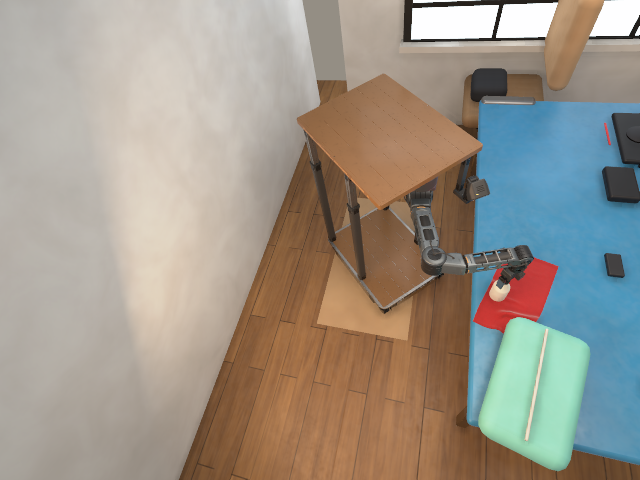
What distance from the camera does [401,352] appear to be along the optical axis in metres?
2.503

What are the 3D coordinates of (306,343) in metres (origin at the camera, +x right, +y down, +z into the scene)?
(-0.096, 0.738, 2.638)

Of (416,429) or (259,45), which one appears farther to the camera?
(259,45)

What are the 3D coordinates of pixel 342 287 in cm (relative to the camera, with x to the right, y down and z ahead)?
(17.2, 36.3, 283.1)

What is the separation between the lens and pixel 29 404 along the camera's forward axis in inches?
51.33

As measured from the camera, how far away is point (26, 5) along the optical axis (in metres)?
1.138

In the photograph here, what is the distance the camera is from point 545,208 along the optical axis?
2.116 metres

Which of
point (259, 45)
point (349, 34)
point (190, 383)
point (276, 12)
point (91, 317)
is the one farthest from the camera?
point (349, 34)

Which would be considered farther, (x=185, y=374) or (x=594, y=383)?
(x=185, y=374)

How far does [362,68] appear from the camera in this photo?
335.3cm

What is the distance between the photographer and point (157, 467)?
6.775 ft

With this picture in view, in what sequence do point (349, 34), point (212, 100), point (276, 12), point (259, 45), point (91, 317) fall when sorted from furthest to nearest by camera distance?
point (349, 34) > point (276, 12) > point (259, 45) > point (212, 100) > point (91, 317)

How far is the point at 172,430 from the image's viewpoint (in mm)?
2160

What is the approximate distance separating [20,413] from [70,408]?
0.209 m

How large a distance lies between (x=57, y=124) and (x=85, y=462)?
1380mm

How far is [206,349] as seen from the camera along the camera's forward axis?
2.417m

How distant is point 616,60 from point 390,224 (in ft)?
6.851

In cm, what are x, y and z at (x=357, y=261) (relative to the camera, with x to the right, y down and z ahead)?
(25.0, 14.4, 247.3)

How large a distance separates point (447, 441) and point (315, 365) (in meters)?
0.922

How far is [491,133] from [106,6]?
2256mm

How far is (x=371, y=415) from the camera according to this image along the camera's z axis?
7.615 feet

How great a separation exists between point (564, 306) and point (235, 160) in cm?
206.6

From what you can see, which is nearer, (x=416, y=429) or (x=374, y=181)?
(x=374, y=181)
